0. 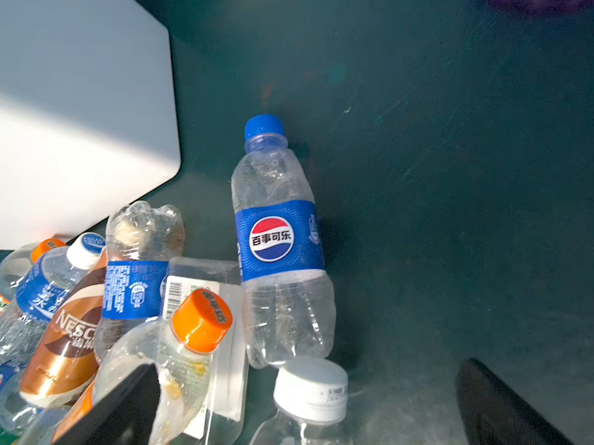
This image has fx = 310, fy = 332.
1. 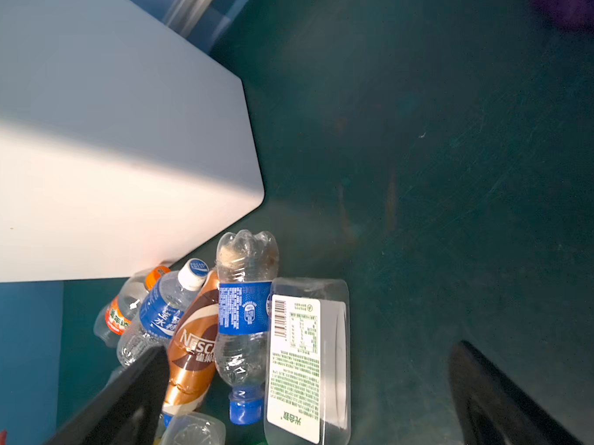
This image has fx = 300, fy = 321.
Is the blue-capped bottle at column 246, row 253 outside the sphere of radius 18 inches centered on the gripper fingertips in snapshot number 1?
nope
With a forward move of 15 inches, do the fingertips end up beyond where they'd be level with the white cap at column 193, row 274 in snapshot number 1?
yep
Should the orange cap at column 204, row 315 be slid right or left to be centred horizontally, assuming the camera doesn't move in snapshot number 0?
right
